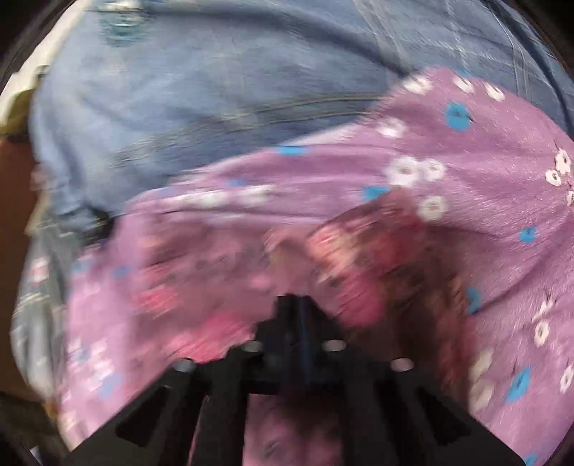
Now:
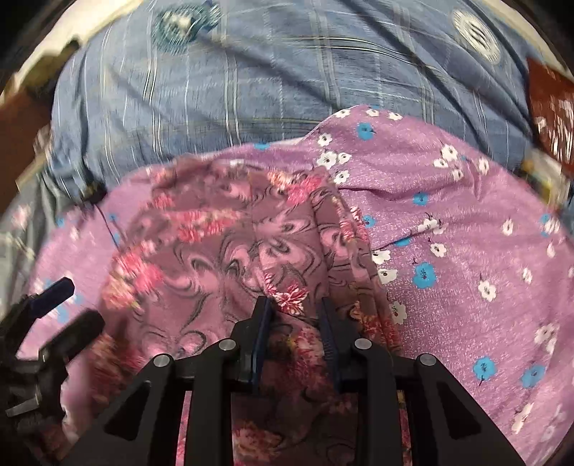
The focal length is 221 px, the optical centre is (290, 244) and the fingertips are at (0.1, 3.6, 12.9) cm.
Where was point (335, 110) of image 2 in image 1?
[400, 75]
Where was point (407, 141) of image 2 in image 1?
[517, 139]
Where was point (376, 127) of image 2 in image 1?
[474, 110]
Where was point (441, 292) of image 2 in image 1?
[528, 397]
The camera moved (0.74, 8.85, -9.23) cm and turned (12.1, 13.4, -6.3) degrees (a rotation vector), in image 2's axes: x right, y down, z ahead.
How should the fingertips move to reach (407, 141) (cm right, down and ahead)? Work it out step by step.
Same point in image 1: (517, 139)
Lens distortion: significant, but it mostly cancels in the depth
With the camera's turn undone = (517, 139) rotated by (-12.1, -13.4, 6.3) degrees = (427, 221)
Shift in y = 221 - 141 = 80 px
Pixels from centre = 221 - 244 = -23 px
Depth = (focal length · move down - pixels from centre · move ahead) / shift = (221 · 8.85 - (-23) · (-9.23)) / 80 = (1955.85 - 212.29) / 80 = 1743.56 / 80 = 21.8 cm
Right of the camera ≈ 14.0 cm
Down from the camera ≈ -12.4 cm
From the fingertips = (right, down, depth) - fingertips = (14.0, -12.4, 21.8) - (0.1, 3.6, 12.9) = (13.9, -16.0, 8.9) cm
Between the fingers? no
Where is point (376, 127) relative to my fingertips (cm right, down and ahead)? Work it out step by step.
Same point in image 1: (474, 110)
Lens distortion: significant, but it mostly cancels in the depth
With the camera's turn undone = (474, 110) rotated by (-12.1, -13.4, 6.3) degrees = (397, 194)
Shift in y = 194 - 127 = 67 px
Pixels from centre = 194 - 244 = -50 px
Depth = (focal length · move down - pixels from centre · move ahead) / shift = (221 · 8.85 - (-50) · (-9.23)) / 67 = (1955.85 - 461.5) / 67 = 1494.35 / 67 = 22.3 cm
Right of the camera ≈ 10.3 cm
Down from the camera ≈ -14.0 cm
From the fingertips = (right, down, depth) - fingertips = (10.3, -14.0, 22.3) - (0.1, 3.6, 12.9) = (10.2, -17.6, 9.4) cm
Between the fingers? no
